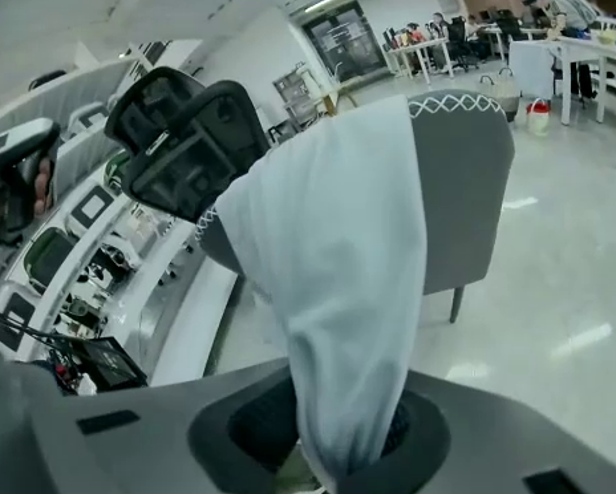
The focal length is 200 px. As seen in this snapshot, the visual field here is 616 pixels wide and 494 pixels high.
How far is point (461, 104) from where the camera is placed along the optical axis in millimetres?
84

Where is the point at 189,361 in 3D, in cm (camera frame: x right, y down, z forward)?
(-79.6, 74.2, 110.2)

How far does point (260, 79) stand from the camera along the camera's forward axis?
373.7 centimetres

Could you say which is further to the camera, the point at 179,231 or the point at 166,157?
the point at 179,231

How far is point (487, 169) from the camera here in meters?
0.118

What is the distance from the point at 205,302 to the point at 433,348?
4.914 feet

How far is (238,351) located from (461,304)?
4.298ft

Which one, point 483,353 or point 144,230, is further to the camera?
point 144,230

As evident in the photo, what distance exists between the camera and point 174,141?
0.484 m

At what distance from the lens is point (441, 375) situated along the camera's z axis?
1.867 feet

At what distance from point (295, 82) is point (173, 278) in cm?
460.7

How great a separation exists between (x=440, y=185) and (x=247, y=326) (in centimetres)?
141.1

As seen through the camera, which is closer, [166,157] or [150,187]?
[166,157]

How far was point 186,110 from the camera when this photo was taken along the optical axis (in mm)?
444

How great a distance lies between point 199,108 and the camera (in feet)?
1.494

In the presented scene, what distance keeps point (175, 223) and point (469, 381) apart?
2192mm

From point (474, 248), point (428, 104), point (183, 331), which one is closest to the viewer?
point (428, 104)

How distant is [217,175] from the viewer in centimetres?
63.3

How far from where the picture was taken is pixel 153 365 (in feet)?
4.058

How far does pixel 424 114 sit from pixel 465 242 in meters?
0.186

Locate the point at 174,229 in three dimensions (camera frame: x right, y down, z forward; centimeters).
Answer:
(-110.5, -15.7, 150.4)

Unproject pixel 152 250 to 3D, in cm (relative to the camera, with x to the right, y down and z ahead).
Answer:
(-134.9, 1.4, 150.3)

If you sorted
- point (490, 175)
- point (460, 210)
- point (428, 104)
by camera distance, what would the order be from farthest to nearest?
point (460, 210) → point (490, 175) → point (428, 104)
